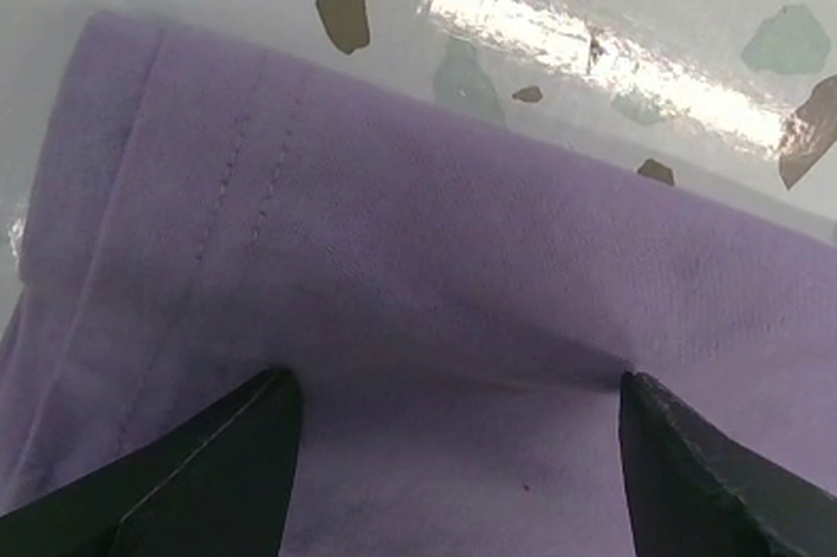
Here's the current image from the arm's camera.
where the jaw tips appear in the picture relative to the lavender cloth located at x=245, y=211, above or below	below
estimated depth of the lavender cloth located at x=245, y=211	0.140 metres
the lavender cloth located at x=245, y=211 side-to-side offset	left by 0.035 metres
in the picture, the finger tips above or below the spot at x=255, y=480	above
